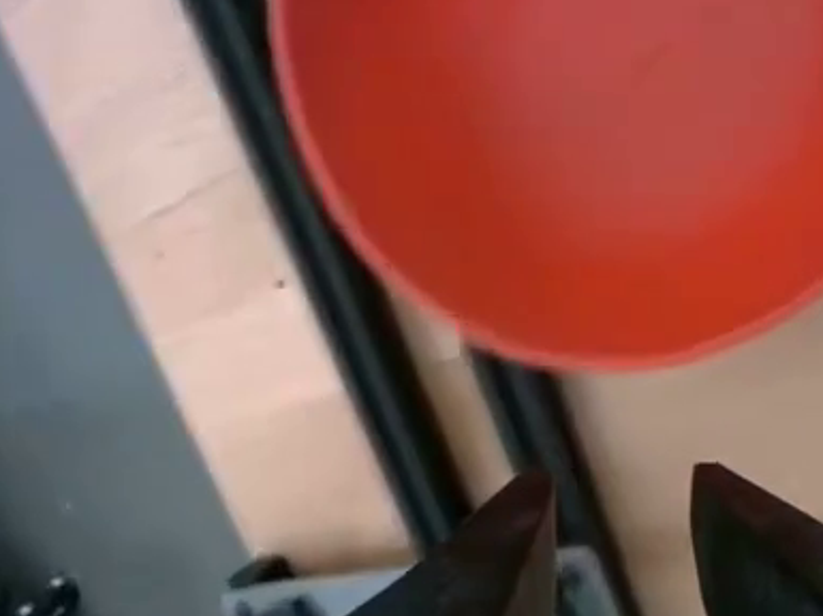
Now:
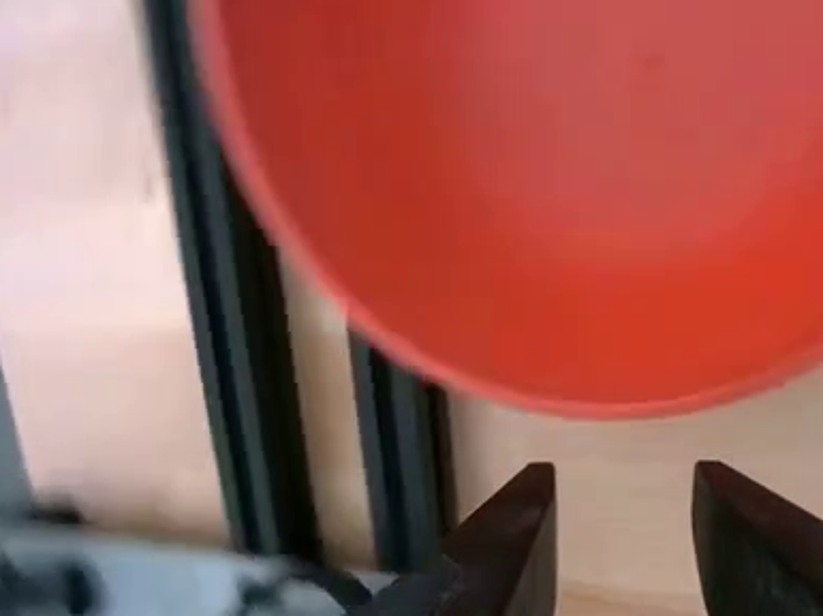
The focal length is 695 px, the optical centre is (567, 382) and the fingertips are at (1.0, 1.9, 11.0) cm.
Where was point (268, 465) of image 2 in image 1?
[429, 482]
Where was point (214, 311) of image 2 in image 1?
[357, 364]
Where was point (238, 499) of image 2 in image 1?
[414, 518]
